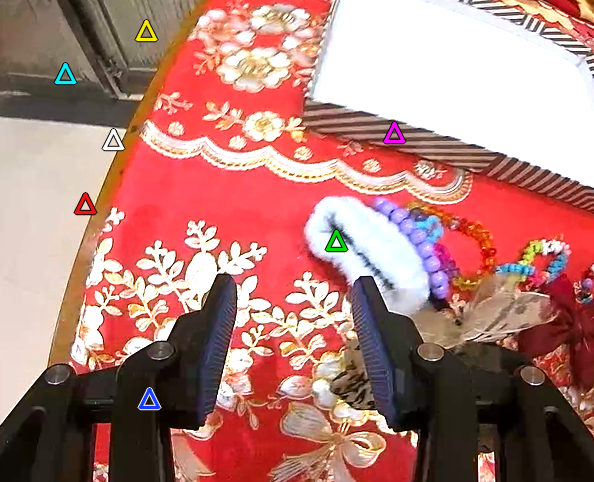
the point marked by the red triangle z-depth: 111 cm.
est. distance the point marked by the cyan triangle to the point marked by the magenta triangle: 144 cm.
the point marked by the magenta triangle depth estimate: 23 cm.
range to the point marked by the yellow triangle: 92 cm.
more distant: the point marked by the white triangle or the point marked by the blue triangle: The point marked by the white triangle.
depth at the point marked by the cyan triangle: 108 cm.
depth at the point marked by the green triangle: 19 cm.
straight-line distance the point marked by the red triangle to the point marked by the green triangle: 121 cm.
